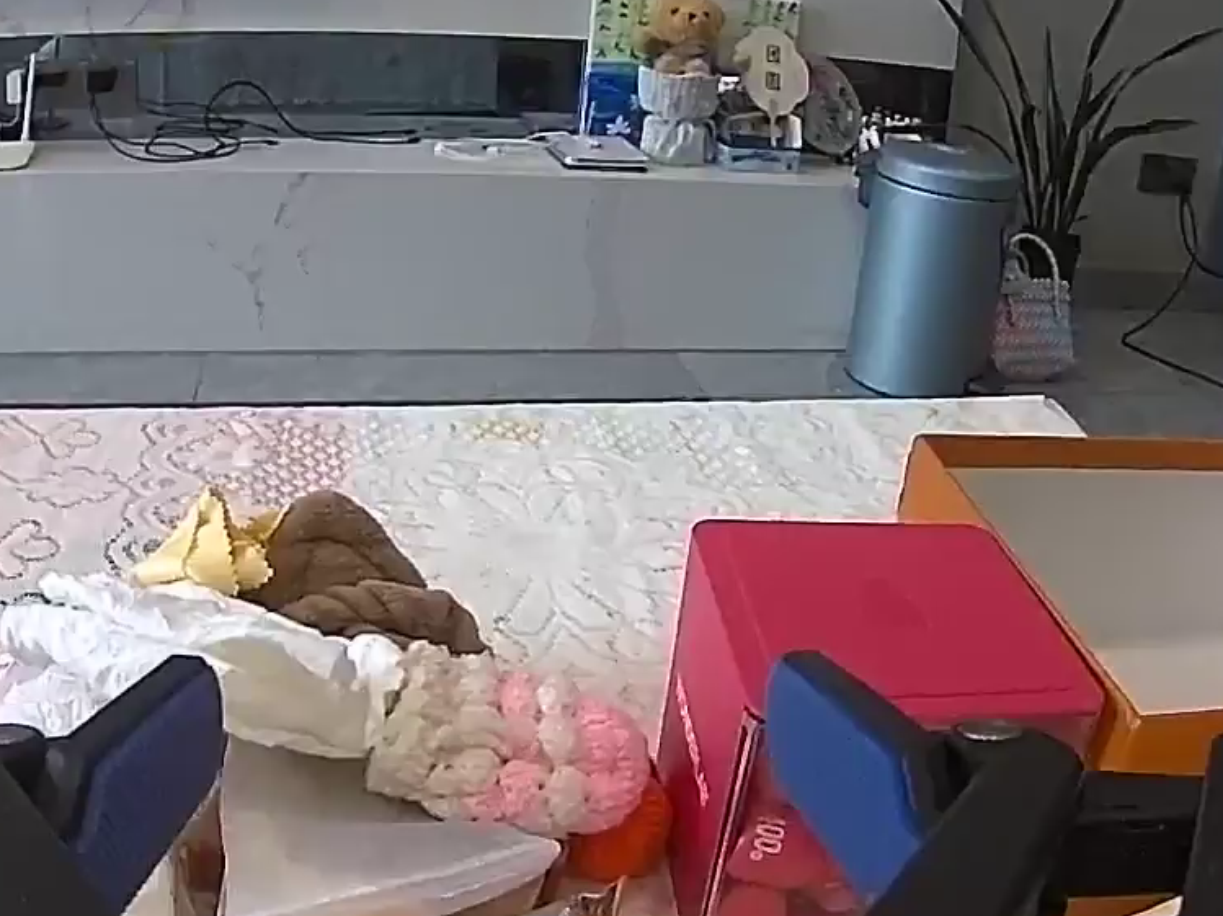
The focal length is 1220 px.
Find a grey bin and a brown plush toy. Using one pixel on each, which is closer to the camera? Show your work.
Grey bin: at (936, 204), depth ≈ 178.0 cm
Brown plush toy: at (337, 573), depth ≈ 47.6 cm
Compare the depths: 47.6 < 178.0
Closer: brown plush toy
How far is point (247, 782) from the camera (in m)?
0.363
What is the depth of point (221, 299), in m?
1.882
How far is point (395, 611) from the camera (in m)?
0.469
